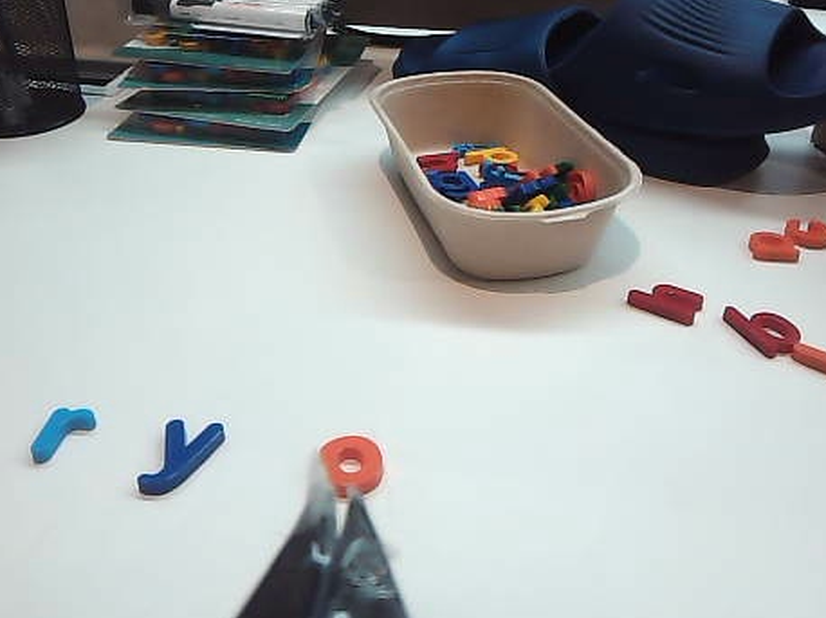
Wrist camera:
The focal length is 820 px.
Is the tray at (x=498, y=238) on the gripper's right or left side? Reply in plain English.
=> The lateral correction needed for the tray at (x=498, y=238) is to the right.
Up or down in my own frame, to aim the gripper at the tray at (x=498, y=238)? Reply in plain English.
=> To aim directly at the tray at (x=498, y=238), the end effector must shift, in its own frame, down.
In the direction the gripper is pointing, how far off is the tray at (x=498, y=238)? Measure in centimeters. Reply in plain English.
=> Projected onto the approach axis, the distance from the fingertips to the tray at (x=498, y=238) comes to 26.0 cm.
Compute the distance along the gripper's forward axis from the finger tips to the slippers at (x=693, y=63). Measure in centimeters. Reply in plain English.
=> The along-axis distance from the fingertips to the slippers at (x=693, y=63) works out to 39.6 cm.
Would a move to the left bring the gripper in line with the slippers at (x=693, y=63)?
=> Nope.
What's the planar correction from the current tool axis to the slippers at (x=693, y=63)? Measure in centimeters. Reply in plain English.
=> The alignment correction needed for the slippers at (x=693, y=63) in the end effector's frame is 16.5 cm right and 10.6 cm down.
